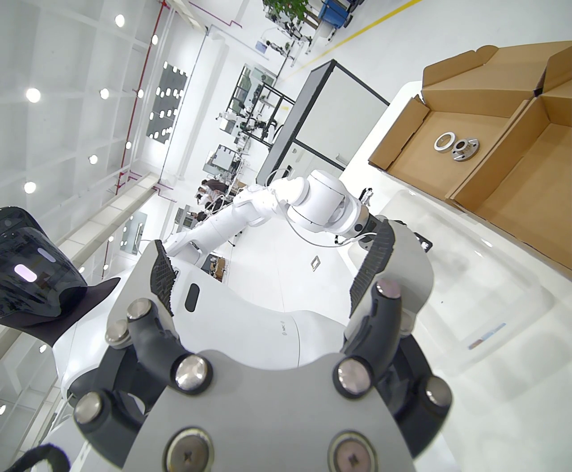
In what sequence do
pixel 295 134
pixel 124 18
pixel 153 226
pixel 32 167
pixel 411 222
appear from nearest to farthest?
pixel 411 222
pixel 295 134
pixel 32 167
pixel 124 18
pixel 153 226

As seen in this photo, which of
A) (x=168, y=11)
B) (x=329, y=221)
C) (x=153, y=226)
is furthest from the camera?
(x=153, y=226)

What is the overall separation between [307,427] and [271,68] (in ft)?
21.224

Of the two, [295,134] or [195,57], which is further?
[195,57]

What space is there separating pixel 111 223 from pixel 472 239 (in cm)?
616.0

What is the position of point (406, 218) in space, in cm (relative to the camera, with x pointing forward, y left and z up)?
(52.6, -33.6, 3.1)

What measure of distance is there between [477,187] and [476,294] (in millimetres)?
189

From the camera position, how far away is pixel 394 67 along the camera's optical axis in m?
2.089

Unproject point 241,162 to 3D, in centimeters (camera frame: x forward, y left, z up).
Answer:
(415.2, 63.1, 131.0)

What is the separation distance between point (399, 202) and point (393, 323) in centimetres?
59.5

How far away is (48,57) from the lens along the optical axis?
267.5 centimetres

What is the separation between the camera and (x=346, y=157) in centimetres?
106.1

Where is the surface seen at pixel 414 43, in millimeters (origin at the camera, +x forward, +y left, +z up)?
(1903, -1399, 1843)

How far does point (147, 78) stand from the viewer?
4.680 metres

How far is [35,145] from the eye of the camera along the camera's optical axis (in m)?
3.085

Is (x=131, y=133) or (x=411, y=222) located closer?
(x=411, y=222)

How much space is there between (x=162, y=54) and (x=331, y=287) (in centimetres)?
614.0

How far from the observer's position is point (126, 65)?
4.062 metres

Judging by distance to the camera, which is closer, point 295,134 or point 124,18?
point 295,134

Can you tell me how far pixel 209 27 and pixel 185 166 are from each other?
3.286 meters

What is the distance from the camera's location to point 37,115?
9.573ft

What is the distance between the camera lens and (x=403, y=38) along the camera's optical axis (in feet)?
6.888

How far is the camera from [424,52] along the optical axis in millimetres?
1734
